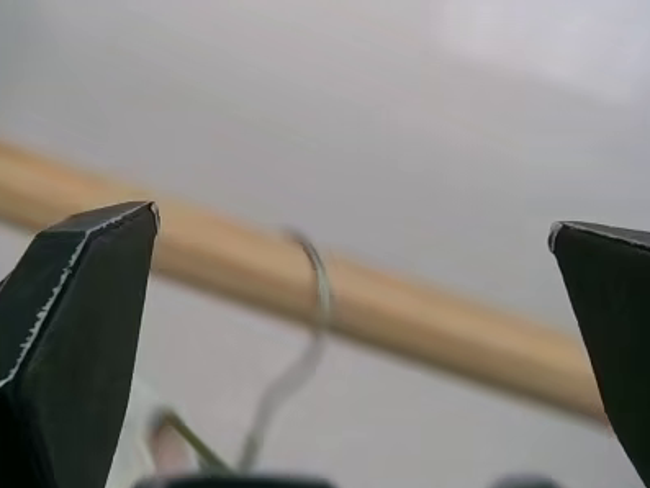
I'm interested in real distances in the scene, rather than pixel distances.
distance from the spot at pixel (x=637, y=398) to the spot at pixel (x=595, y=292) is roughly 1.6 cm
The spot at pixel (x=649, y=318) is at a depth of 8.1 cm.
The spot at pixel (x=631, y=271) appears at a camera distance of 8.5 cm.
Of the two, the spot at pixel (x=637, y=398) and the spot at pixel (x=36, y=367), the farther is the spot at pixel (x=637, y=398).
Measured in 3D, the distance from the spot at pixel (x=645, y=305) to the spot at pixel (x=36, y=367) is 7.0 cm.
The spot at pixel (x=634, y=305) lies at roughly 8.5 cm from the camera.
